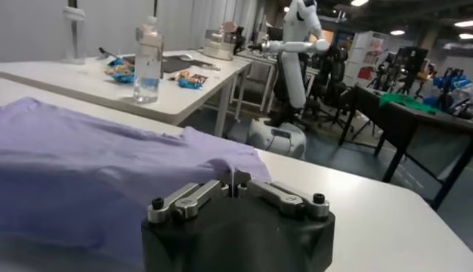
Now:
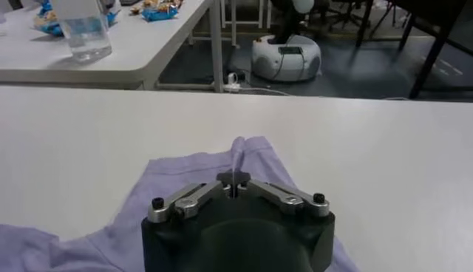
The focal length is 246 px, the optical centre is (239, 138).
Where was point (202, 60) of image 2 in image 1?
[205, 124]
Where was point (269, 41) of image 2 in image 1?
[265, 122]
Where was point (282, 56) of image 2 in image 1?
[273, 137]
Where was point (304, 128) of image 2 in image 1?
[263, 165]
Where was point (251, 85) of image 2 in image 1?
hidden
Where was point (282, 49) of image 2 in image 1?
[275, 131]
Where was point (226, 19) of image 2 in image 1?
[234, 97]
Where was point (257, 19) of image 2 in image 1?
[260, 103]
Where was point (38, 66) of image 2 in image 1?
[111, 98]
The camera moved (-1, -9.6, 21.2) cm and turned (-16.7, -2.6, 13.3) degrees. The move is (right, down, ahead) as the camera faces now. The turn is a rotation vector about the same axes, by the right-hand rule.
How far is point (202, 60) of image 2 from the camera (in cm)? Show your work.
In image 1: (205, 124)
Lens distortion: small
Without the rotation = (205, 124) rotated by (16.7, 2.6, -13.3) degrees = (204, 57)
Disparity in y = 57 - 60 = -3 px, too small to triangulate
Estimated depth ≈ 247.2 cm
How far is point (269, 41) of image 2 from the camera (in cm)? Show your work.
In image 1: (265, 122)
Lens distortion: small
Without the rotation = (265, 122) rotated by (16.7, 2.6, -13.3) degrees = (265, 39)
Disparity in x = 265 - 269 = -4 px, too small to triangulate
Estimated depth ≈ 205.0 cm
